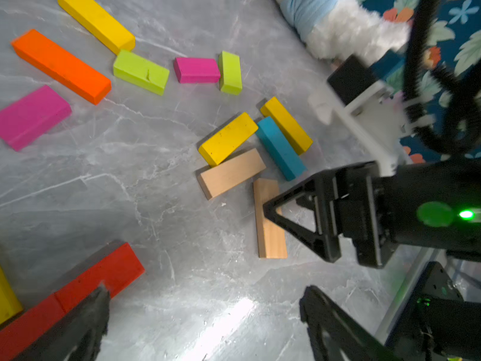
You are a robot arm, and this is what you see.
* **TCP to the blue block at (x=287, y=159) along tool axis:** 20 cm
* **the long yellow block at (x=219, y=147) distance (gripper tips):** 18 cm
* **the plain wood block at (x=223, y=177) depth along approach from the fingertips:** 15 cm
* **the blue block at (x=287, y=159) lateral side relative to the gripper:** right
